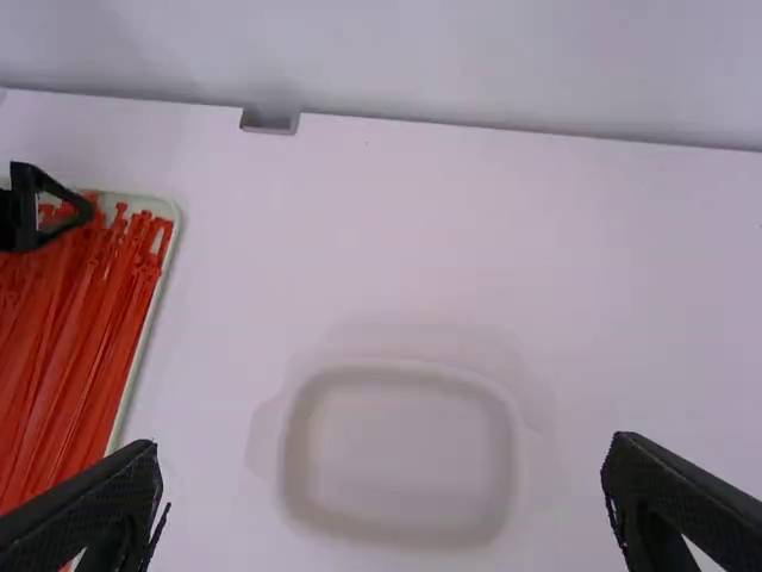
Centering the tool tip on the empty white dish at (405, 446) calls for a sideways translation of 1.8 cm right.
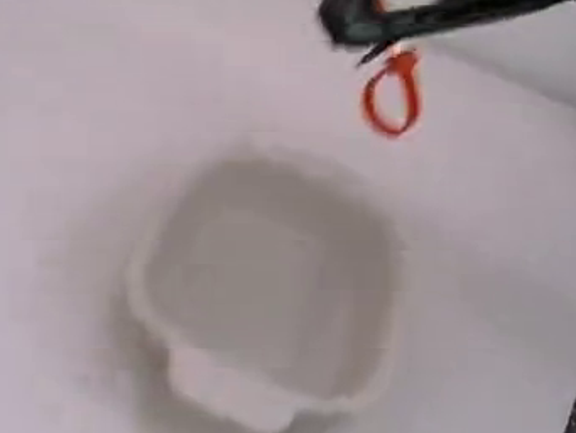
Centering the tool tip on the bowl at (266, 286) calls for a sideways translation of 1.6 cm right.
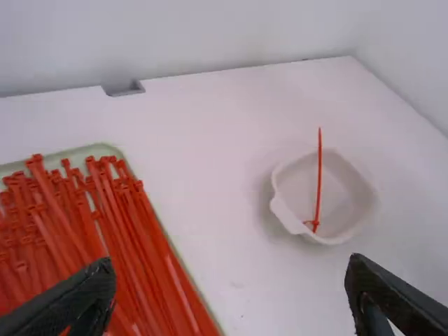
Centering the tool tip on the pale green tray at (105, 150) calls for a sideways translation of 17.2 cm left.
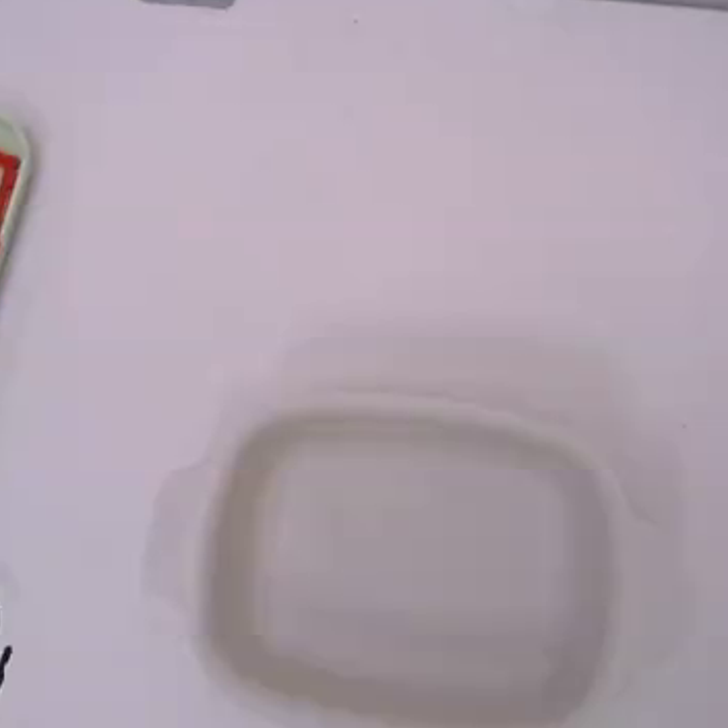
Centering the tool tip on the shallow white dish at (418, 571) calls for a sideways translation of 1.8 cm right.
